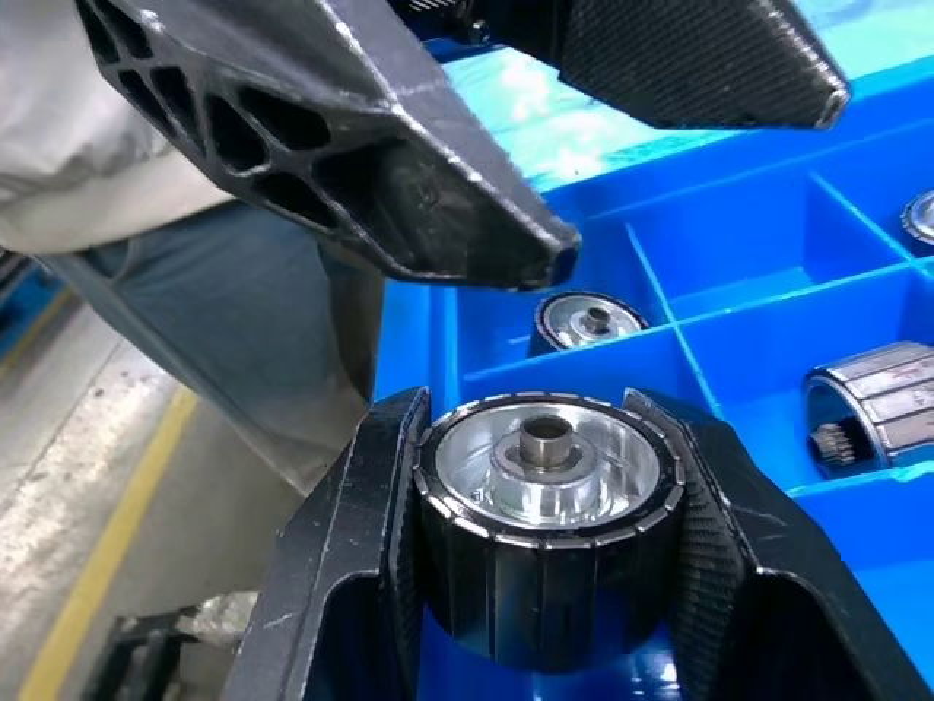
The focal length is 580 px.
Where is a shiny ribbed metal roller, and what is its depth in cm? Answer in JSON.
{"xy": [552, 492], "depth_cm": 6.9}
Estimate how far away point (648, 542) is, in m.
0.066
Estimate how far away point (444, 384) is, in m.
0.139
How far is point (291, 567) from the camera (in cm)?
6.0
